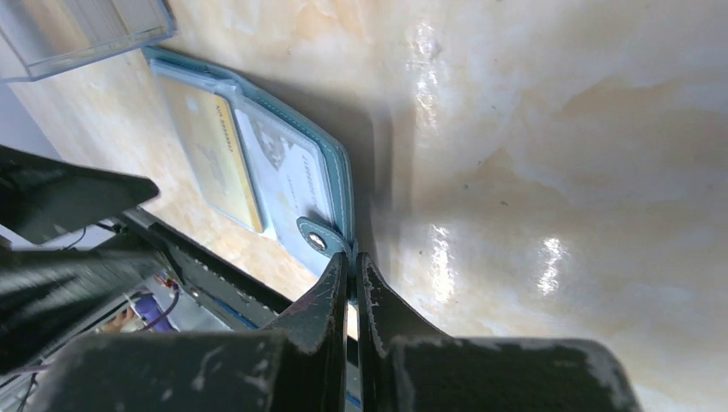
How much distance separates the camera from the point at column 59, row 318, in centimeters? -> It's roughly 17.3 centimeters from the lens.
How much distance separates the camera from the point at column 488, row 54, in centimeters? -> Roughly 9.2 centimeters.
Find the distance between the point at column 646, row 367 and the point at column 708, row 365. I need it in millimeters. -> They're about 16 millimeters apart.
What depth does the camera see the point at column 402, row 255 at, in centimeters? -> About 16.1 centimeters from the camera.
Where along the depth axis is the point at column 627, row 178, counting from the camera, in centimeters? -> It's roughly 8.7 centimeters from the lens.
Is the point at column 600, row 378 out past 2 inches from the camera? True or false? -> False.
